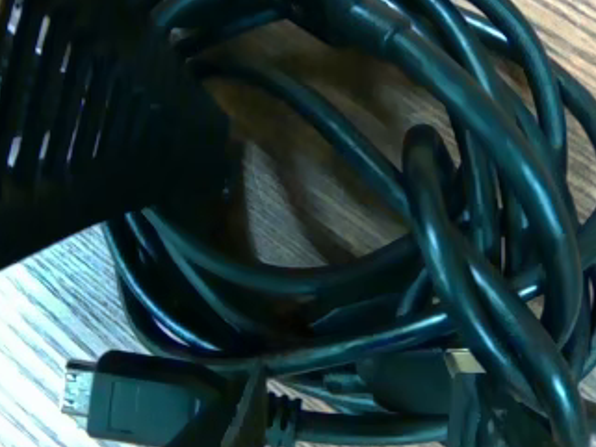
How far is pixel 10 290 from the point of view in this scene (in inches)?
7.17

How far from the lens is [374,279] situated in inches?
5.20

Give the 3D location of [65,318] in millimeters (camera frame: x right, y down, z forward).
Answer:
(-64, 26, 177)

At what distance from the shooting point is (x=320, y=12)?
0.11 m

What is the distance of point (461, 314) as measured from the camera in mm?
105

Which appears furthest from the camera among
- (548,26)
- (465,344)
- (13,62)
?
(548,26)

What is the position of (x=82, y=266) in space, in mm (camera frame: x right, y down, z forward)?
(-59, 11, 175)

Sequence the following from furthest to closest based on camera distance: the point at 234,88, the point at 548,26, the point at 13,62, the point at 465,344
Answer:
the point at 234,88 → the point at 548,26 → the point at 465,344 → the point at 13,62

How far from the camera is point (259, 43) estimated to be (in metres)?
0.16

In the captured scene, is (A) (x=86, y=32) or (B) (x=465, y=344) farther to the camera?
(B) (x=465, y=344)

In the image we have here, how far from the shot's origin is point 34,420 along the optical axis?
7.14 inches

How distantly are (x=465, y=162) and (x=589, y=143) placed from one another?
0.04 meters

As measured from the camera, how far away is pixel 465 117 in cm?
10.5

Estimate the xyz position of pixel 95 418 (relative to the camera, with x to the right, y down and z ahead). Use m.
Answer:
(-0.041, 0.040, 0.133)

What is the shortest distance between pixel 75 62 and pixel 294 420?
0.09m

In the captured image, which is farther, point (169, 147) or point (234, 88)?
point (234, 88)

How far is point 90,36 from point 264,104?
7.2 cm

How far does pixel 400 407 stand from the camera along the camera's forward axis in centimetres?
13.1

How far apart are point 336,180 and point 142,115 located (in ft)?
0.20

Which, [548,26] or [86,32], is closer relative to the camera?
[86,32]

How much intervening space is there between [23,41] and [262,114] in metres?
0.08

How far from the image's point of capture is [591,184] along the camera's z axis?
0.451ft

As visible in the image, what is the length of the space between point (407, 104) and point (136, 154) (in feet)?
0.23
